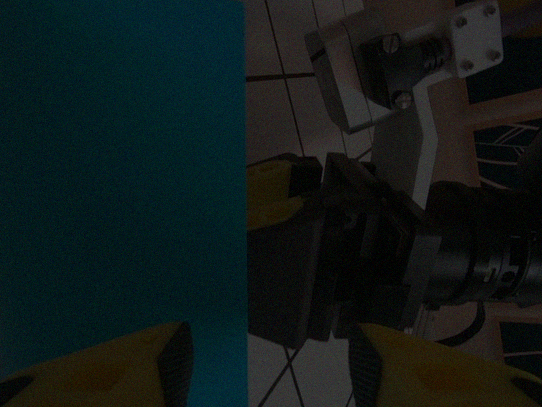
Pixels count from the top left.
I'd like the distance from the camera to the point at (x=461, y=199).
16.1 cm.
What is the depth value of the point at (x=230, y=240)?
10.3 cm.
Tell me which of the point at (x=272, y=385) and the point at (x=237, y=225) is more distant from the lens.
The point at (x=272, y=385).
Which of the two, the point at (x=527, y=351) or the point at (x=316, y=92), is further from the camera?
The point at (x=527, y=351).
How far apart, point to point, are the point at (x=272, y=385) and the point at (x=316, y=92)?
25.7 cm.
